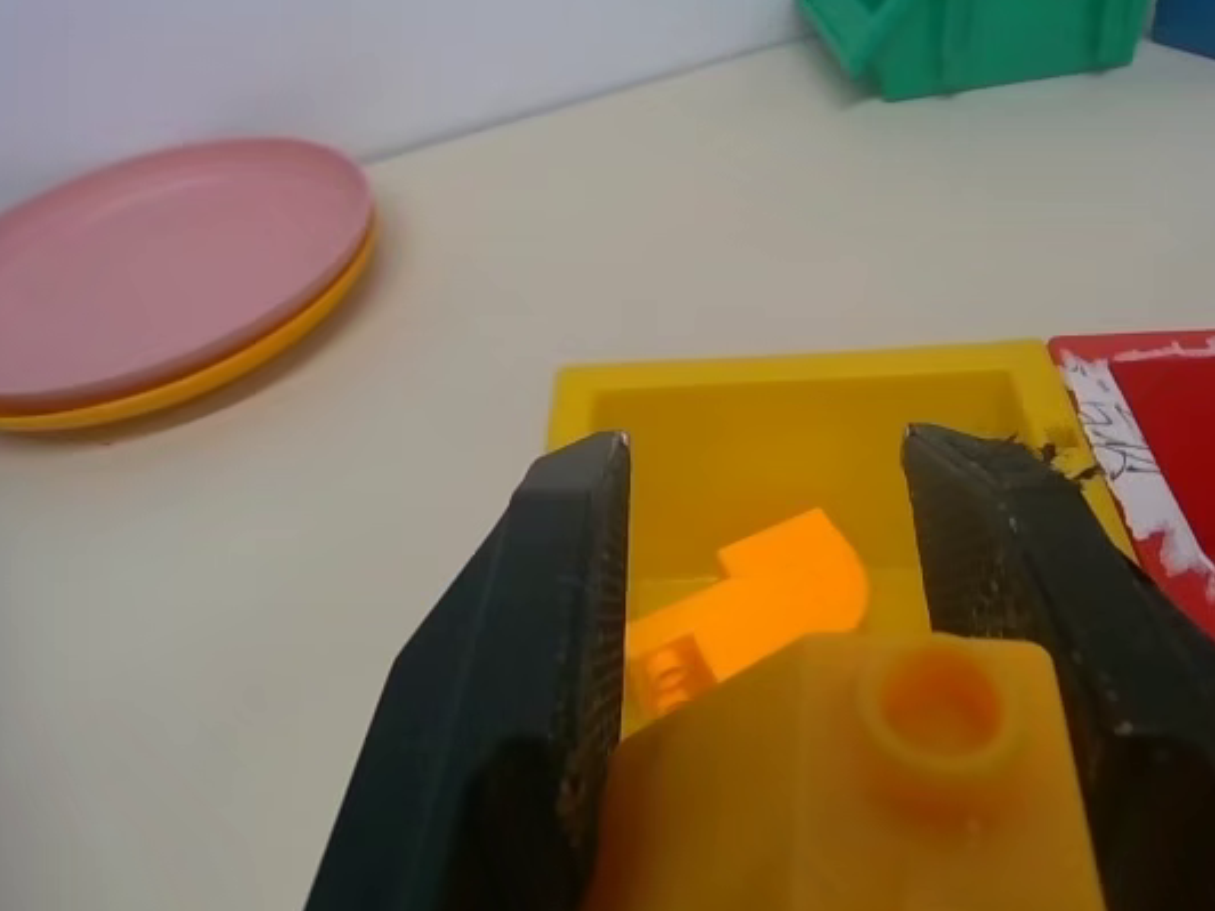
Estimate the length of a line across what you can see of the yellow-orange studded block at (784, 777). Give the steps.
True span ≈ 3.5 cm
Edge pixels: (610, 777), (1074, 777)
Apparent span = 1074 − 610 = 464 px
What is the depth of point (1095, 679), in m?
0.07
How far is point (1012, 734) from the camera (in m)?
0.06
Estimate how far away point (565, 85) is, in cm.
54.6
